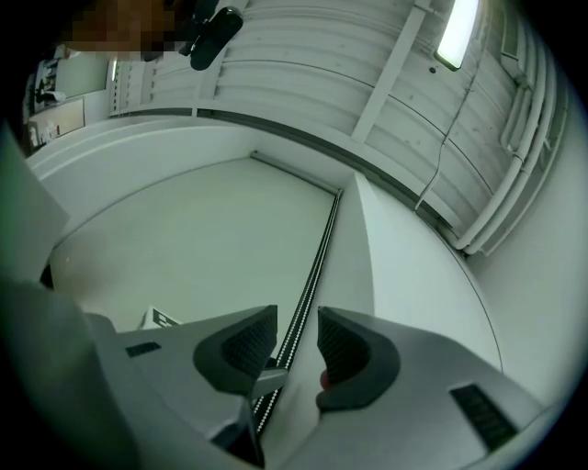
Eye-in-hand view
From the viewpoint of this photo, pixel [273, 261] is 41 cm away.
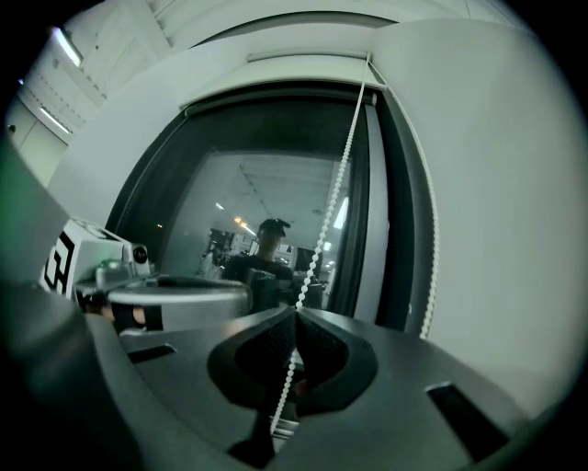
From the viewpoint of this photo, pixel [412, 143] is 17 cm away.
